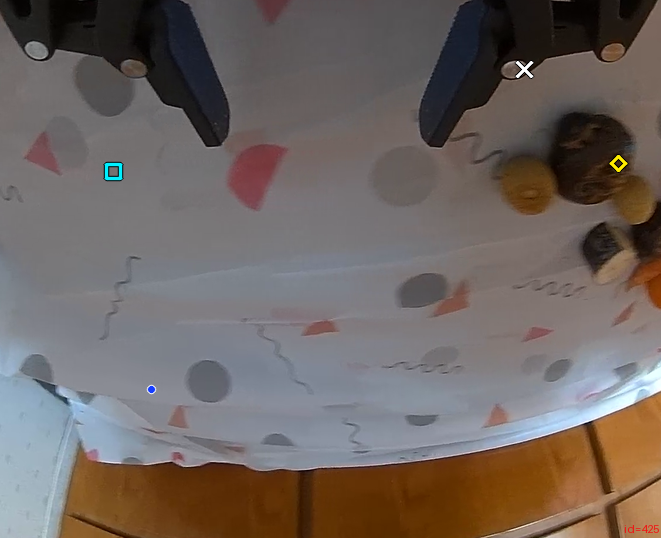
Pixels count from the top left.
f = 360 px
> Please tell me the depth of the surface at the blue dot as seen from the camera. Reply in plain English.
Close to 221mm.
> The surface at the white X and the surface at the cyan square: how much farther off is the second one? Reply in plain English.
80mm, approximately.
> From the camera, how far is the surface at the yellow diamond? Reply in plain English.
116mm or so.
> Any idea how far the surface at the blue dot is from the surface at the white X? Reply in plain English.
Looks like 266mm.
